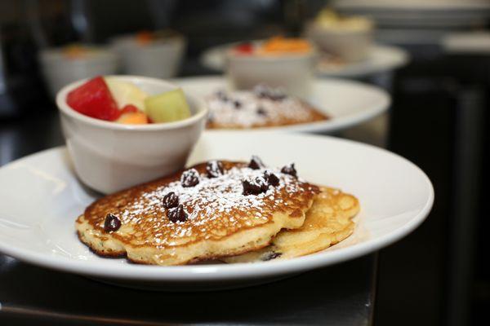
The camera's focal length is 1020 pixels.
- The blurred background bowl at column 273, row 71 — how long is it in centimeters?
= 8.9
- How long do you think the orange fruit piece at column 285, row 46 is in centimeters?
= 5.3
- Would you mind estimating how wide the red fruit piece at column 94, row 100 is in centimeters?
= 2.9
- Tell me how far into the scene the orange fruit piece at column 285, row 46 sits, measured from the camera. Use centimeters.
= 109.1
